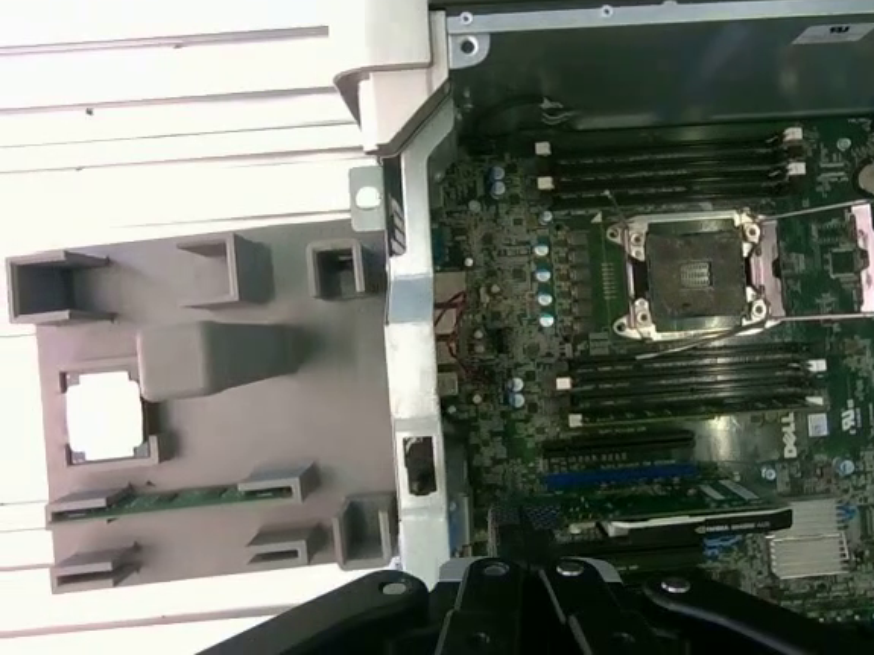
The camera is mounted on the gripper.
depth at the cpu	35 centimetres
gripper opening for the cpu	5 centimetres
